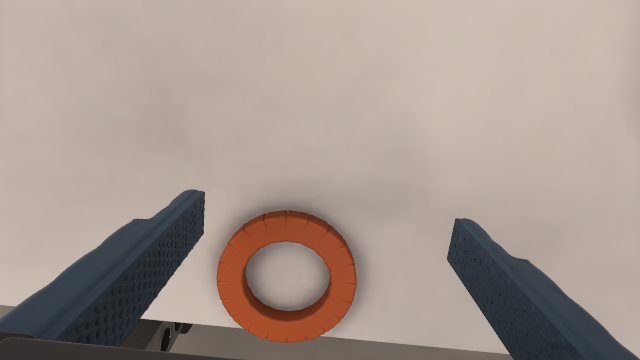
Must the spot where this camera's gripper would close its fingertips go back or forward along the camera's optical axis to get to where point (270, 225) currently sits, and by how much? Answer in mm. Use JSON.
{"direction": "forward", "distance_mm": 37}

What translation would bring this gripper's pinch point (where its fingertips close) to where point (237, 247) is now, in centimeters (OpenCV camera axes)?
(-5.6, 1.8, 4.0)

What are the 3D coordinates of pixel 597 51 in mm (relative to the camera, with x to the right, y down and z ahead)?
(162, -75, 230)

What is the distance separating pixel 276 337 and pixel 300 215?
8.6 cm

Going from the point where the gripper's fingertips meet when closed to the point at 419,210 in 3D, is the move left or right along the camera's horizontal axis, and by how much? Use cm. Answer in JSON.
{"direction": "right", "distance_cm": 6.0}

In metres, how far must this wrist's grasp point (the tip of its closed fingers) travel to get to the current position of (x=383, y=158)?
0.065

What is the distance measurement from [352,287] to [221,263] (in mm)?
85

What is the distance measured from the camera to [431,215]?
0.841 feet

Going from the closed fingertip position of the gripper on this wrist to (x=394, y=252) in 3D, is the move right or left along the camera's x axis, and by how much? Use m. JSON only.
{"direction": "right", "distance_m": 0.045}

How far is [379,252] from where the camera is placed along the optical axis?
0.863 feet

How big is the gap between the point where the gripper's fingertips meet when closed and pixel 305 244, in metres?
0.045

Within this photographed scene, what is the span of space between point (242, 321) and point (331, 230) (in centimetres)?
8.6

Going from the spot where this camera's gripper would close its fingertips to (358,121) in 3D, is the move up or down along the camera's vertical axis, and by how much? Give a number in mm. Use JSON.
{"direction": "up", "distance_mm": 60}

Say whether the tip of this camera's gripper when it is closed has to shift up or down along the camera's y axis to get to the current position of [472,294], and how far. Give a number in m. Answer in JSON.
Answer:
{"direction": "down", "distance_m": 0.027}

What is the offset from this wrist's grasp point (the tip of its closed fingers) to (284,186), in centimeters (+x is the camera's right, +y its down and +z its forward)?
(-2.7, -2.0, 4.5)

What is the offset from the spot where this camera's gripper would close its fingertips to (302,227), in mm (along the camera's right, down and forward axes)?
(-15, 5, 37)

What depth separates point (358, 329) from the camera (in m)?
0.278

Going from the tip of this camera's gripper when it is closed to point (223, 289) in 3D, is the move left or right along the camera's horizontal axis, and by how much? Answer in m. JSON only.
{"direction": "left", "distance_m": 0.066}

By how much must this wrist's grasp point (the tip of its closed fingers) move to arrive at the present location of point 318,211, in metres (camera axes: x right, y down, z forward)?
(-0.005, -0.004, 0.049)

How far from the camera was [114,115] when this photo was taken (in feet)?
0.790
